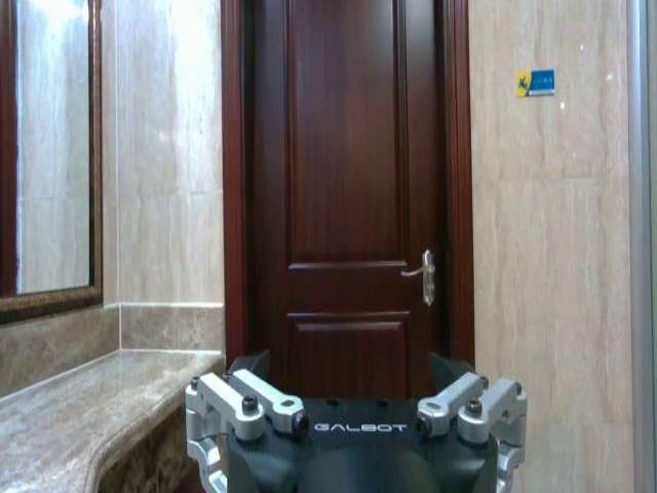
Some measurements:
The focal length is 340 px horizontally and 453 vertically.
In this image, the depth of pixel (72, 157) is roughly 46.7 inches.
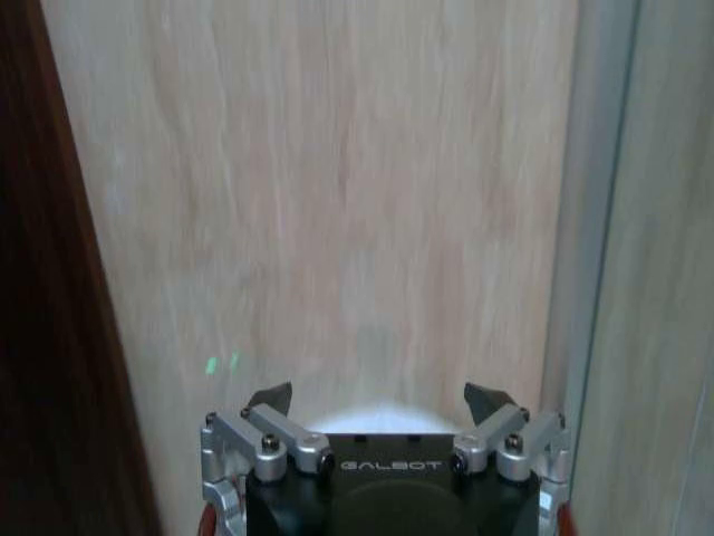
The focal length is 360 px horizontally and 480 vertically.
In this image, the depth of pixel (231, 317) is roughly 18.6 inches.
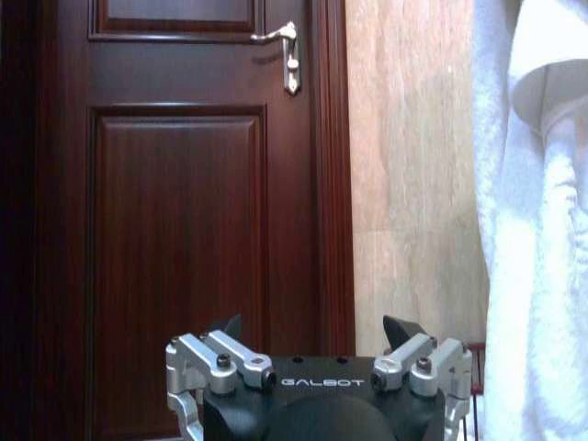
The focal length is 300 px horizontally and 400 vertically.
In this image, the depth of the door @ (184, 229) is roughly 30.3 inches.
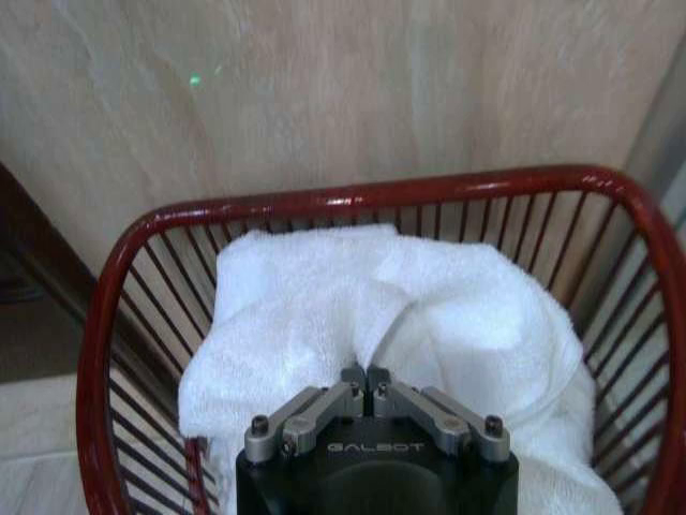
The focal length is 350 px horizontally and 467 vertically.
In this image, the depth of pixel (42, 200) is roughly 12.0 inches.
